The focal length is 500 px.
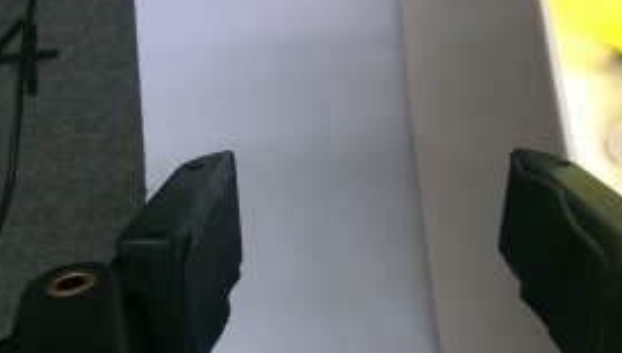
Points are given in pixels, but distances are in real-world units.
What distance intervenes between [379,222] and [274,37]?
0.11m

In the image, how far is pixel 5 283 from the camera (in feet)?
2.77

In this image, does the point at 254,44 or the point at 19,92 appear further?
the point at 19,92

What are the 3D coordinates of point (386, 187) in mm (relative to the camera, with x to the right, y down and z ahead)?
(37, 6, 241)

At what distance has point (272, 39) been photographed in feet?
0.85

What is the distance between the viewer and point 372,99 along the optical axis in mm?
252

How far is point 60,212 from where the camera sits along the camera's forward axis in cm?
87.4

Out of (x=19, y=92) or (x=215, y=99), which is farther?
(x=19, y=92)

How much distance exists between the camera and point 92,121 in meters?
0.92

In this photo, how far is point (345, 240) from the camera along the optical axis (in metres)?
0.23

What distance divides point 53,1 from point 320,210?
94.6 centimetres

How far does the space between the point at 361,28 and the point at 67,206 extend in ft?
2.53

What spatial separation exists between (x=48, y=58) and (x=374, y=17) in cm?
86.3

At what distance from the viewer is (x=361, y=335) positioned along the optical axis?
22.5 cm

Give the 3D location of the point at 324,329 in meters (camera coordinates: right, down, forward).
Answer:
(0.007, 0.071, 0.225)

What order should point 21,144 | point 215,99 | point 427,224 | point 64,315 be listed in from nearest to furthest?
point 64,315, point 427,224, point 215,99, point 21,144

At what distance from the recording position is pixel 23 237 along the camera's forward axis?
0.86 metres
